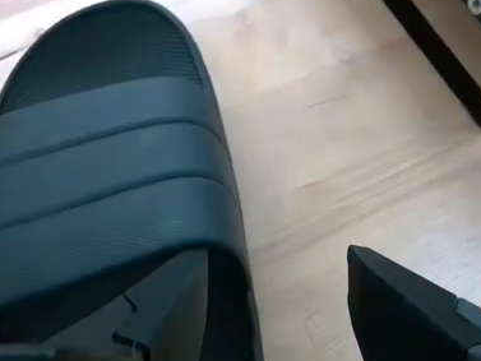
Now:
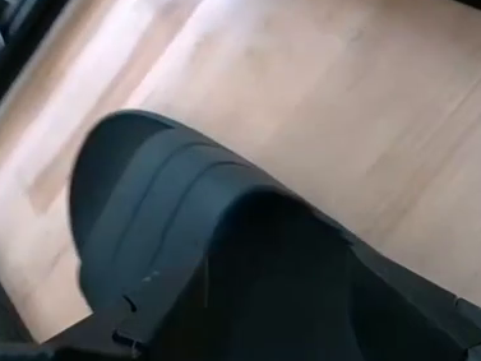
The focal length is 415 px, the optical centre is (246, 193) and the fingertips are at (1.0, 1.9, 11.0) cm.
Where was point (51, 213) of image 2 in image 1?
out of view
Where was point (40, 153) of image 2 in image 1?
out of view
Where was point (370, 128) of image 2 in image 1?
[321, 149]
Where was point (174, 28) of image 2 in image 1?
out of view
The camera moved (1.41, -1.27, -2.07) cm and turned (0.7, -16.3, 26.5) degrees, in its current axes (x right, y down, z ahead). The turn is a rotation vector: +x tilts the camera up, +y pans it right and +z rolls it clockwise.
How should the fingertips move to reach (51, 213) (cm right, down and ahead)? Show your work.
Same point in image 1: out of view, so can't triangulate
Depth: about 27.0 cm
Right of the camera = (x - centre x) * depth / focal length = (51 - 246) * 27.0 / 415 = -12.7 cm
Down from the camera = (y - centre y) * depth / focal length = (213 - 193) * 27.0 / 415 = 1.3 cm
From the fingertips = (right, down, depth) - fingertips = (-12.7, 1.3, 27.0) - (1.0, 1.9, 11.0) = (-13.7, -0.6, 16.0) cm
Between the fingers? no
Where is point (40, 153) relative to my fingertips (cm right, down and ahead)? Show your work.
Same point in image 1: out of view, so can't triangulate
Depth: about 28.2 cm
Right of the camera = (x - centre x) * depth / focal length = (40 - 246) * 28.2 / 415 = -14.0 cm
Down from the camera = (y - centre y) * depth / focal length = (153 - 193) * 28.2 / 415 = -2.7 cm
From the fingertips = (right, down, depth) - fingertips = (-14.0, -2.7, 28.2) - (1.0, 1.9, 11.0) = (-15.0, -4.6, 17.2) cm
Between the fingers? no
